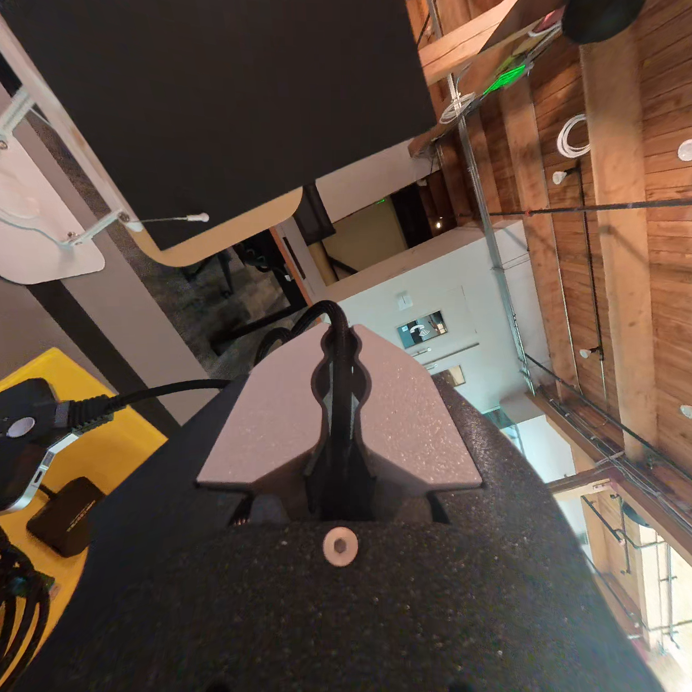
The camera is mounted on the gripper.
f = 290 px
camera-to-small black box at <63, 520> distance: 31 cm.
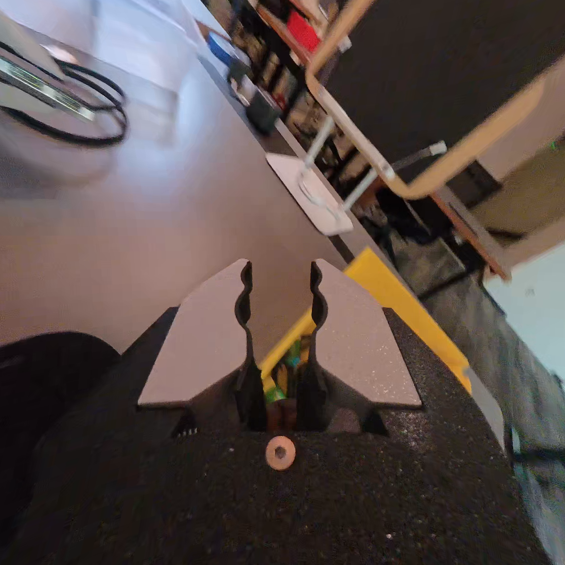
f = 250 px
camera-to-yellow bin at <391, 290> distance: 37 cm.
